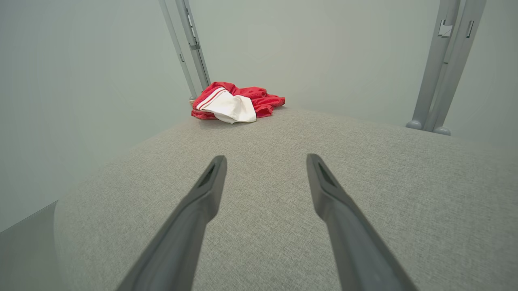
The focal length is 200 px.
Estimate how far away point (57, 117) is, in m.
0.72
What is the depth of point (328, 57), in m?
0.66
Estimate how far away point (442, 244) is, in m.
0.17
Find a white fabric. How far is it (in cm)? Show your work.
Position in the image: (231, 107)
Edges: (206, 98), (255, 117)
Span in pixels = sqrt((255 - 206)^2 + (117 - 98)^2) = 53 px
True span: about 11.4 cm
Depth = focal length * true span / span in pixels = 200 * 11.4 / 53 = 43.0 cm
